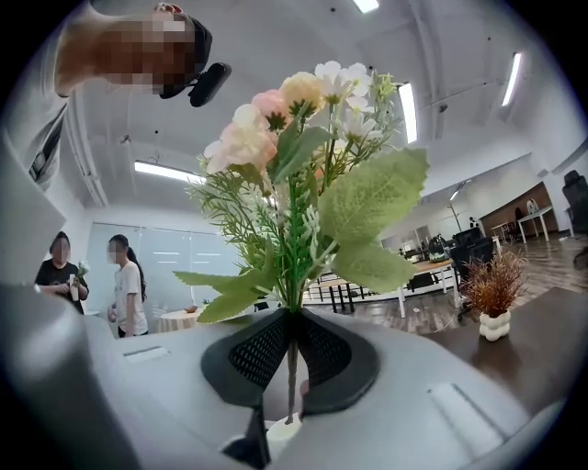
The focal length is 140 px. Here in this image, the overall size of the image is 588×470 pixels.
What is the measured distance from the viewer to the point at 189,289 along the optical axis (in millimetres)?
2323

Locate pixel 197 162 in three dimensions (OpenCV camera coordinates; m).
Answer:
(-2.071, -1.610, 2.394)

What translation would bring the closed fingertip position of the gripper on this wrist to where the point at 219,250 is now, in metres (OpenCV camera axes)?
(-1.766, 0.231, 2.939)

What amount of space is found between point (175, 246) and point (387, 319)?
426.1 cm

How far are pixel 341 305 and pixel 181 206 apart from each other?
15.084 feet

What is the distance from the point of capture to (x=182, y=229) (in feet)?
8.614

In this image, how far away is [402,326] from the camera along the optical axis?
4.721ft

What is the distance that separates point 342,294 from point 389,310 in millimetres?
1262

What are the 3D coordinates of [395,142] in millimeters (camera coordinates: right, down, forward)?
(2368, -2234, 2428)

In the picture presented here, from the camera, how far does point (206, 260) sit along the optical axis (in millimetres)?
2760

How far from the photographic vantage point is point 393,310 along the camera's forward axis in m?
2.075

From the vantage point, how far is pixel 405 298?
2413 mm

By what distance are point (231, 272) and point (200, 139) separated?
9.520 feet

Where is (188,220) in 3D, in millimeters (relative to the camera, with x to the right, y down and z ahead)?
(-2460, -408, 2778)

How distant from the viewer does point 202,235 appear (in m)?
2.876

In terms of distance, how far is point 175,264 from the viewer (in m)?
2.310

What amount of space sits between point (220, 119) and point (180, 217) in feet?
7.366

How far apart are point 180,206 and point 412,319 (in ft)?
16.455

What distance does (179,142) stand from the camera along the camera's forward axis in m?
1.855
